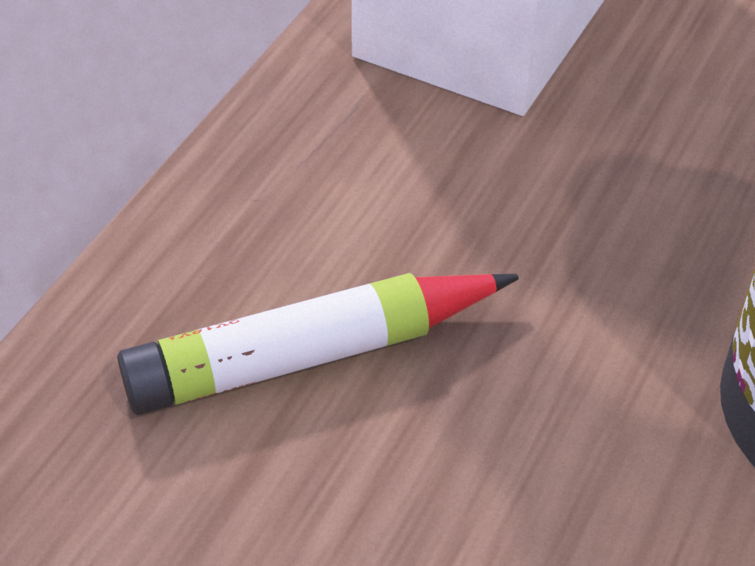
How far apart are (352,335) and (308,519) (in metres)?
0.045

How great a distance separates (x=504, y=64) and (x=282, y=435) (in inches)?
5.04

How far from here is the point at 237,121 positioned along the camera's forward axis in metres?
0.387

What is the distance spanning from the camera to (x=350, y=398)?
32.3 centimetres

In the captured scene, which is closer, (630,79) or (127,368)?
(127,368)

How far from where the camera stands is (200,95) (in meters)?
1.140

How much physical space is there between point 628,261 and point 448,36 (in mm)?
83

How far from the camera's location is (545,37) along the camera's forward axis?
378mm

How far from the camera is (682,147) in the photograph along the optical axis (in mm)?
382

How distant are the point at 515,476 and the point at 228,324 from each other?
0.245ft

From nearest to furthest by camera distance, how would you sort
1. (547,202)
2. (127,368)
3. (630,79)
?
(127,368)
(547,202)
(630,79)

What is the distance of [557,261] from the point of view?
35.3cm

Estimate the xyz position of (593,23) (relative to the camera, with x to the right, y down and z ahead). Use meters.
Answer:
(0.066, -0.079, 0.418)

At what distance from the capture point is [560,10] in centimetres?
38.3

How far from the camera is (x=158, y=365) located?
0.310 meters

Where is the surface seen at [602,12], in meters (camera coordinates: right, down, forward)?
(0.069, -0.084, 0.422)

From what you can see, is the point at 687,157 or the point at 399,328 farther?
the point at 687,157

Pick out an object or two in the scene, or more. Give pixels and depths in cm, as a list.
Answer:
- marker (295, 337): 31.7 cm
